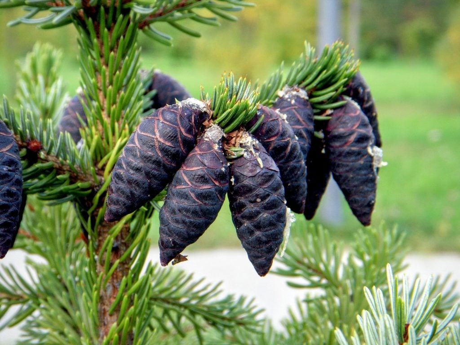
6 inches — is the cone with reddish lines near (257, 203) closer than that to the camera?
No

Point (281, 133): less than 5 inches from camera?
No

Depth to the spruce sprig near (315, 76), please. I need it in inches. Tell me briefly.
11.2 inches, roughly.

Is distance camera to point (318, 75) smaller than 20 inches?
Yes

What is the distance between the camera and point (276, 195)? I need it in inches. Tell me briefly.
About 9.0 inches.

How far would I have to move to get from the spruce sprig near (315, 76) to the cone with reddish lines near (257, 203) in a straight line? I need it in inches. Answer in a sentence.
I get 3.1 inches.

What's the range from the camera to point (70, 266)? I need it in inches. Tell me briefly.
13.8 inches from the camera.

